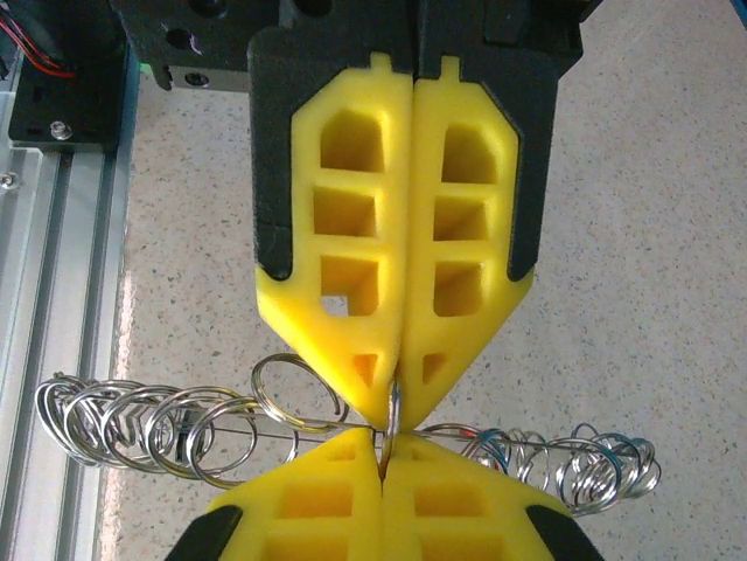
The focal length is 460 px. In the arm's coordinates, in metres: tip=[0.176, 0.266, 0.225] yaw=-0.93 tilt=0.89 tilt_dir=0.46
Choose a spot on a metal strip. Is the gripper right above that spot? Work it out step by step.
Metal strip: pixel (63, 216)
Going straight down, the gripper lands at: (308, 474)
Offset right in the image ≈ -0.181 m
Offset up in the image ≈ 0.167 m
Image right, in the arm's axes = (cos(yaw), sin(yaw)) = (cos(-0.93), sin(-0.93)) = (0.598, -0.802)
Image up, in the arm's axes = (-sin(yaw), cos(yaw)) = (0.802, 0.598)
Move = offset right · image right + offset up · image up = -0.181 · (0.598, -0.802) + 0.167 · (0.802, 0.598) = (0.026, 0.245) m
New position = tip + move = (0.176, 0.266) + (0.026, 0.245) = (0.202, 0.511) m
Length of the move = √(0.026² + 0.245²) = 0.246 m
Lined up (within 0.02 m)? 0.246 ≥ 0.02, so no
